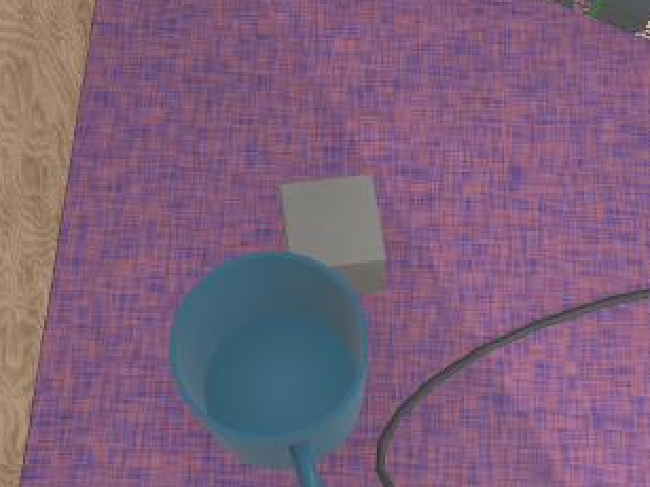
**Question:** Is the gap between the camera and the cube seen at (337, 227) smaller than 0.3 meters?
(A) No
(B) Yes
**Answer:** (A) No

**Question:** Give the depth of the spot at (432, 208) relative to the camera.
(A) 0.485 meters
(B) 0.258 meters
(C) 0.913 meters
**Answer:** (A) 0.485 meters

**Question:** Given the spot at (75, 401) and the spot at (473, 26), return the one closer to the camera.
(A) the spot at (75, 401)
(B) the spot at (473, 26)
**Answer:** (A) the spot at (75, 401)

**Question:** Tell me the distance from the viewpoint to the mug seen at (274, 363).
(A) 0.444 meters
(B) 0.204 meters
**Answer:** (A) 0.444 meters

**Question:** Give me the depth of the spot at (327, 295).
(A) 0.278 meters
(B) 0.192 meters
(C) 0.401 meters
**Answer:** (C) 0.401 meters

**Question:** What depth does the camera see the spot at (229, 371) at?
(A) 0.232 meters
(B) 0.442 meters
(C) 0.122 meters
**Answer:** (B) 0.442 meters

